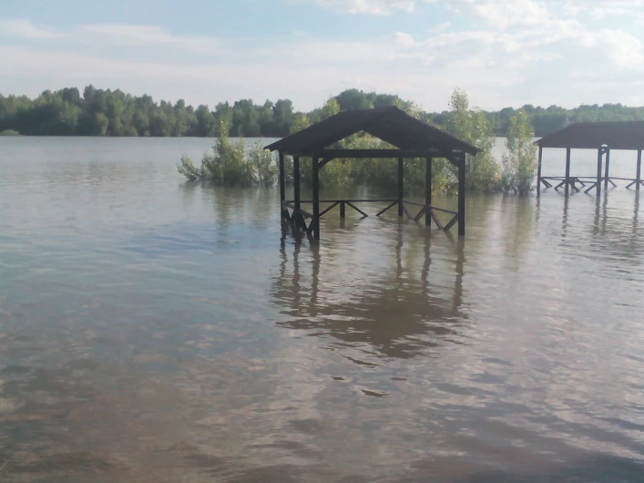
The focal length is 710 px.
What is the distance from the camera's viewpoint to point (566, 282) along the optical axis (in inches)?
581

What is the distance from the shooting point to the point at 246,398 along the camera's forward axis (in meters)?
8.13

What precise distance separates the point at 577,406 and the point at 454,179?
1277 inches

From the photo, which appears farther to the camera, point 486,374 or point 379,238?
point 379,238

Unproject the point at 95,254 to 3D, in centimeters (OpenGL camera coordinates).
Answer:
(-556, -32, -1726)

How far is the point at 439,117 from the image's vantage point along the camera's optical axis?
251 ft

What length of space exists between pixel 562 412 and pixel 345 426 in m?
2.44

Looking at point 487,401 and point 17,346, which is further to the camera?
point 17,346

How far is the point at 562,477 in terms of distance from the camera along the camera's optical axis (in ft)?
21.1

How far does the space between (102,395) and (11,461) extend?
66.7 inches

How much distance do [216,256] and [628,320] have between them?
9509 mm

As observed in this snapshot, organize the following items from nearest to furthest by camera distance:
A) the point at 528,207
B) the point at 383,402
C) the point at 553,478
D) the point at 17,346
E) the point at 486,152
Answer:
the point at 553,478 → the point at 383,402 → the point at 17,346 → the point at 528,207 → the point at 486,152

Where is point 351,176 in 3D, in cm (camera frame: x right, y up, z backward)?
(173, 388, -4237)

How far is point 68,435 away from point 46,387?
1452mm

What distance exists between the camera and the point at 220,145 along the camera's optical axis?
140ft

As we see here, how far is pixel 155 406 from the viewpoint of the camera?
7.83 meters

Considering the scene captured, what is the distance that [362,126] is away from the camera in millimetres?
19205

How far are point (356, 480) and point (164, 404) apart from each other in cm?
264

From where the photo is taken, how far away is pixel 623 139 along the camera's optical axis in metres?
35.2

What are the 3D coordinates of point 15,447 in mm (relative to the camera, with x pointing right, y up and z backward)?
(-2939, -1975, -6725)

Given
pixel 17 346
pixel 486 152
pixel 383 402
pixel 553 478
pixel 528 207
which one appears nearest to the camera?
pixel 553 478

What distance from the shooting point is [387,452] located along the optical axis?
6862mm
